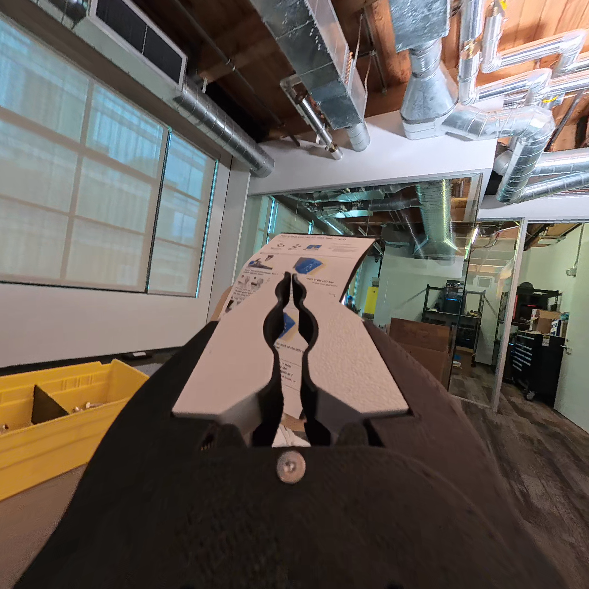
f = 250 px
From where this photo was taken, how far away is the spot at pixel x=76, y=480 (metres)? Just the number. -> 0.384
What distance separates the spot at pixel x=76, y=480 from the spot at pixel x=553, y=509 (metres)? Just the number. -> 2.442
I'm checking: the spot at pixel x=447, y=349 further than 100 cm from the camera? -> Yes
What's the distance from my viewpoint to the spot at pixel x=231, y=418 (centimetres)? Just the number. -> 6.4
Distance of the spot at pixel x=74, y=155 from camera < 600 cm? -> Yes
